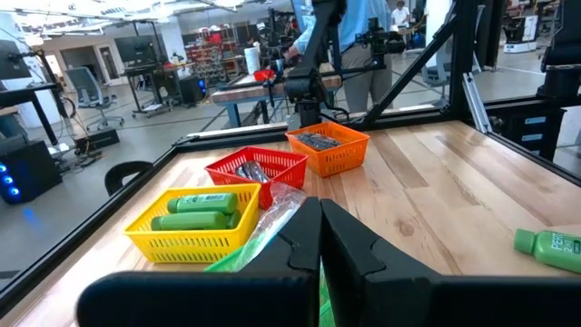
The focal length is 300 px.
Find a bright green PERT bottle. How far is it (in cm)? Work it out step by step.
Position in the image: (554, 246)
Endpoints: (545, 263), (552, 231)
Size in pixels = √((552 - 545)² + (263 - 231)²) = 33 px
True size ≈ 3.2 cm
Distance = focal length · true size / size in pixels = 300 · 3.2 / 33 = 29.1 cm
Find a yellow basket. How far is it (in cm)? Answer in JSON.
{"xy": [198, 246], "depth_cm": 34.9}
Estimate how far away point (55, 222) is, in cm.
216.0
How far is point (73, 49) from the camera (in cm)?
399.3
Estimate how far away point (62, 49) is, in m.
3.937
